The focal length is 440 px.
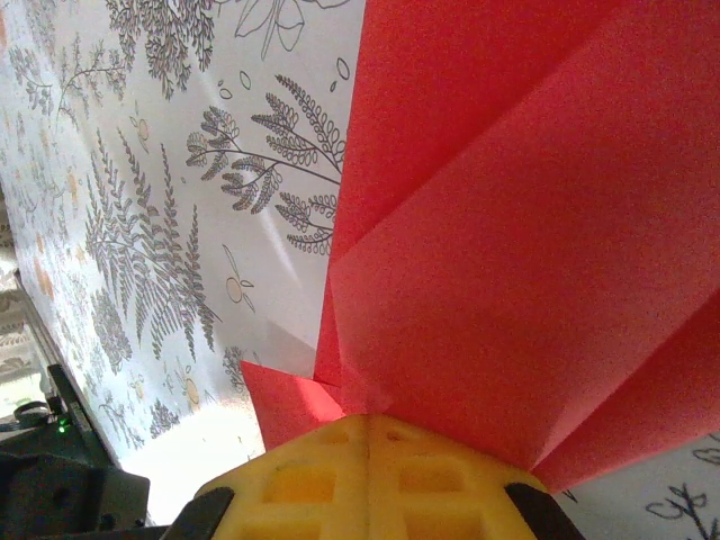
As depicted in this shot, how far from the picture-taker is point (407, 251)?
76 mm

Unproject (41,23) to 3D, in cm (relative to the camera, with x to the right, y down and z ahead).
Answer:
(-16.8, -12.9, 22.7)

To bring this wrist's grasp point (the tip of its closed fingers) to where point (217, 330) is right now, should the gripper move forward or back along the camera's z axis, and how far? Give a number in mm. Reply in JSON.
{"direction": "forward", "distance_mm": 51}

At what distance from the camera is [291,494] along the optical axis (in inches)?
2.81

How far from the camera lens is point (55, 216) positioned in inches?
11.88

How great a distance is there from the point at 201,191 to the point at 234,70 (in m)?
0.040

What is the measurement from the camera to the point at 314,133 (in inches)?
3.57

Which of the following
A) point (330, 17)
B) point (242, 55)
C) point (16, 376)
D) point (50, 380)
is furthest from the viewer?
point (16, 376)

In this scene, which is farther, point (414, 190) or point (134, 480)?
point (134, 480)

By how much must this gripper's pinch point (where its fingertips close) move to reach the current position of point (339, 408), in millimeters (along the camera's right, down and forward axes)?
(-7, -3, 9)

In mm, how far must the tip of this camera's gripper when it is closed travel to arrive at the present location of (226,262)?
67

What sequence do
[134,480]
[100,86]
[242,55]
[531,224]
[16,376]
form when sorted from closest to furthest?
[531,224] < [242,55] < [134,480] < [100,86] < [16,376]

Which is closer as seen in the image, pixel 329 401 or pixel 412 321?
pixel 412 321

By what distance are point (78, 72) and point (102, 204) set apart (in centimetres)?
6.0

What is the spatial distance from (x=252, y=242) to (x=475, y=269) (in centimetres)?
6.9

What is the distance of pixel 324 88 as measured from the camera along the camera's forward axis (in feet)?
0.281

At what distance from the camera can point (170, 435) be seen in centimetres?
20.8

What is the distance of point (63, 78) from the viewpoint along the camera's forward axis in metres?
0.218

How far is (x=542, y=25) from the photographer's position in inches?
2.14

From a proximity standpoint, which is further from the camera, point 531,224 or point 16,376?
point 16,376

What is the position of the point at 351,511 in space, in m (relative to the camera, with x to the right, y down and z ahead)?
(-0.002, 0.032, 0.058)

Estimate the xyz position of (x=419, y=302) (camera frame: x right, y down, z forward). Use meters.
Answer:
(0.010, 0.006, 0.076)

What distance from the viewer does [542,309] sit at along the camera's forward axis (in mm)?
61

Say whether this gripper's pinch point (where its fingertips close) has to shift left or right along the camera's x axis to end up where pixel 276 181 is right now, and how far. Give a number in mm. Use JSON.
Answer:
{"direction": "left", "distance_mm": 22}

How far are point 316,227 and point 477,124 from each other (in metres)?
0.044

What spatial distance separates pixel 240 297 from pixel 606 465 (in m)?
0.099
